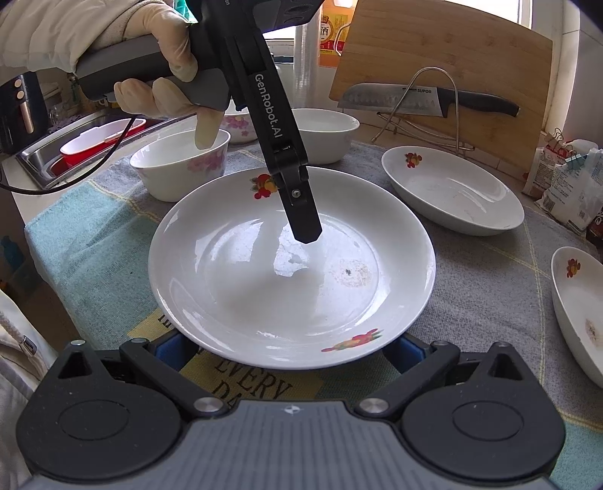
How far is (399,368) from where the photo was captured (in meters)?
0.105

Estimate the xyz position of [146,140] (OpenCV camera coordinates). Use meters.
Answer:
(-0.269, -0.218, 0.438)

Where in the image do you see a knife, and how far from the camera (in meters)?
(426, 97), 0.336 meters

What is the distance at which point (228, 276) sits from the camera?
0.533ft

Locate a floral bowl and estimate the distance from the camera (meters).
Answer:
[180, 166], 0.223 meters

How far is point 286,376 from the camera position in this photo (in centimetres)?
14.7

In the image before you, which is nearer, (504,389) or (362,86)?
(504,389)

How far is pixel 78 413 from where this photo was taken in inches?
1.56

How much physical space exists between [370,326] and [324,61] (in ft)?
1.797

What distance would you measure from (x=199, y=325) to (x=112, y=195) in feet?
0.892

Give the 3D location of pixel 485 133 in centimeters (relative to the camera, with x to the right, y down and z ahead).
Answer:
(28.4, -18.2, 30.8)

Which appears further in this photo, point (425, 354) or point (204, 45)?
point (204, 45)

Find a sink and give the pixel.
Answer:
[45, 158]

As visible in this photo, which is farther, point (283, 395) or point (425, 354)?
point (283, 395)

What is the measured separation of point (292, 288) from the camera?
15.9 centimetres

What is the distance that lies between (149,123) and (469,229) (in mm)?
653

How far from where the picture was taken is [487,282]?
0.652 ft

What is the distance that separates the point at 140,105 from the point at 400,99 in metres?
0.369

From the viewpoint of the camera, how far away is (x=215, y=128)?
0.580 ft

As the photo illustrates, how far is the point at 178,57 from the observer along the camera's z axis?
0.424 feet
